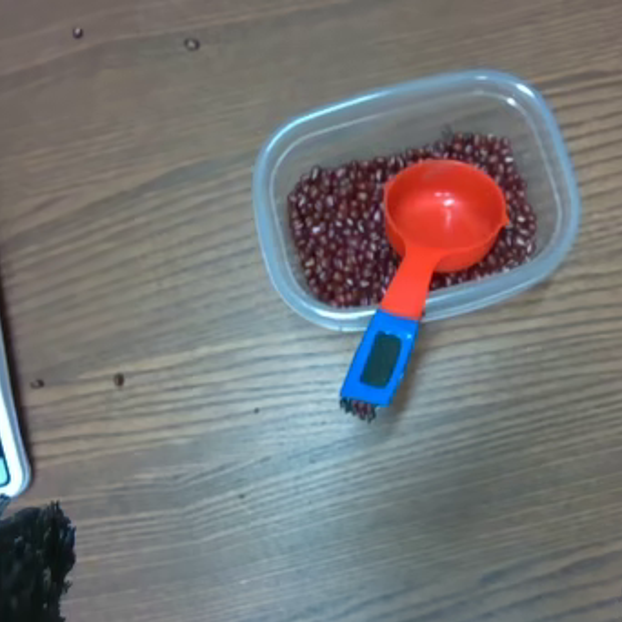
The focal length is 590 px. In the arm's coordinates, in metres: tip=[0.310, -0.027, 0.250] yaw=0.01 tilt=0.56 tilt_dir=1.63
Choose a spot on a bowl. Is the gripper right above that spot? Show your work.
Bowl: pixel (397, 117)
Spot straight below the gripper: (377, 440)
Gap right in the picture ~ 0.010 m
Gap up in the picture ~ 0.175 m
Picture right, in the arm's axes = (cos(yaw), sin(yaw)) = (cos(0.01), sin(0.01)) = (1.000, 0.010)
Picture up, in the arm's axes = (-sin(yaw), cos(yaw)) = (-0.010, 1.000)
Move = gap right * picture right + gap up * picture up = 0.010 * (1.000, 0.010) + 0.175 * (-0.010, 1.000) = (0.008, 0.175) m
Goal = tip + move = (0.310, -0.027) + (0.008, 0.175) = (0.318, 0.148) m
Distance to move = sqrt(0.008**2 + 0.175**2) = 0.175 m
Lined up (within 0.02 m)? 0.175 >= 0.02, so no
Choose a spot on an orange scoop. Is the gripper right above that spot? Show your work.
Orange scoop: pixel (446, 217)
Spot straight below the gripper: (377, 440)
Gap right in the picture ~ 0.038 m
Gap up in the picture ~ 0.127 m
Picture right, in the arm's axes = (cos(yaw), sin(yaw)) = (cos(0.01), sin(0.01)) = (1.000, 0.010)
Picture up, in the arm's axes = (-sin(yaw), cos(yaw)) = (-0.010, 1.000)
Move = gap right * picture right + gap up * picture up = 0.038 * (1.000, 0.010) + 0.127 * (-0.010, 1.000) = (0.037, 0.127) m
Goal = tip + move = (0.310, -0.027) + (0.037, 0.127) = (0.347, 0.100) m
Distance to move = sqrt(0.037**2 + 0.127**2) = 0.132 m
Lined up (within 0.02 m)? 0.132 >= 0.02, so no
